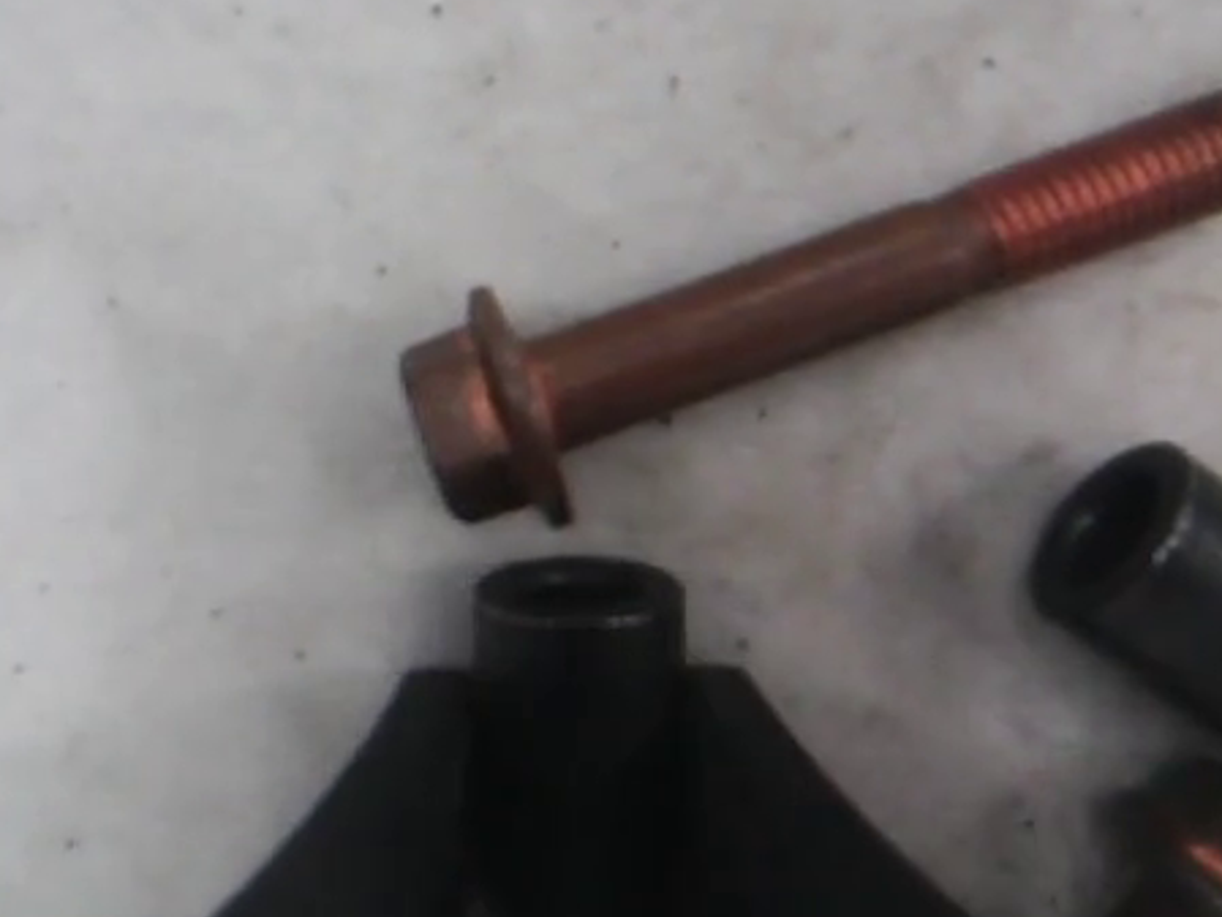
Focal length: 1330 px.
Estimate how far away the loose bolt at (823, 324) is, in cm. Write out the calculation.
Real size ≈ 6.2 cm
Edges: (421, 432), (1157, 236)
Apparent size = √((1157 − 421)² + (432 − 236)²) = 762 px
Distance = focal length × real size ÷ apparent size = 1330 × 6.2 ÷ 762 = 10.8 cm
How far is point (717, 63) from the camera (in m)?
0.109
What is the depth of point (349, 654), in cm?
11.7
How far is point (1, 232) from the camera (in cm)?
10.9
